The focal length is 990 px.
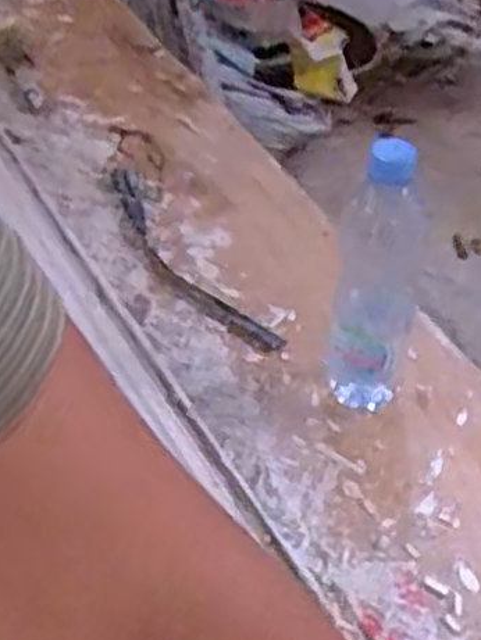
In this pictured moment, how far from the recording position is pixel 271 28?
2579 millimetres

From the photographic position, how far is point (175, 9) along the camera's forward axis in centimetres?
222.5

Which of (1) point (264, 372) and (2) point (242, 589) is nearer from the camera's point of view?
(2) point (242, 589)

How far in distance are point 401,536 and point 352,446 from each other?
0.101m

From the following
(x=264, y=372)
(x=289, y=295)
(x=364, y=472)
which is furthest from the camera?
(x=289, y=295)

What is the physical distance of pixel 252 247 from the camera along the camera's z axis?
41.45 inches

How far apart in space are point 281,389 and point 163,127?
1.538 ft

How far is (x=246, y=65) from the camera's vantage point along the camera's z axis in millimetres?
2585

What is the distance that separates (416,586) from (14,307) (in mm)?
507

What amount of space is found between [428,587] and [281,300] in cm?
34.7

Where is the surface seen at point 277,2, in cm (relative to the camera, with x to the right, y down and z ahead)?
(9.5, -79.6, 259.9)

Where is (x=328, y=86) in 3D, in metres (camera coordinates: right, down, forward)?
(0.225, -0.585, 2.574)

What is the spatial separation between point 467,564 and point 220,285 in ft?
1.253

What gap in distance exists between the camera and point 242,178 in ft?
3.672

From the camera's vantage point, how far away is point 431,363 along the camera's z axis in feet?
2.930

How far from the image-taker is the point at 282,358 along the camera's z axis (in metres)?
0.892

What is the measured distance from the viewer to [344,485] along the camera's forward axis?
77.4cm

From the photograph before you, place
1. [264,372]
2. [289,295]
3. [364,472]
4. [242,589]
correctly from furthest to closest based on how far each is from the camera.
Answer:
[289,295], [264,372], [364,472], [242,589]

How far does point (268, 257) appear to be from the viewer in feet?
3.381

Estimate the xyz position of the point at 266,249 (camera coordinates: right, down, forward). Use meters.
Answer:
(0.027, -0.072, 1.038)

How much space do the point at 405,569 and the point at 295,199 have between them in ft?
1.598

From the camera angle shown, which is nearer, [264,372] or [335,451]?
[335,451]
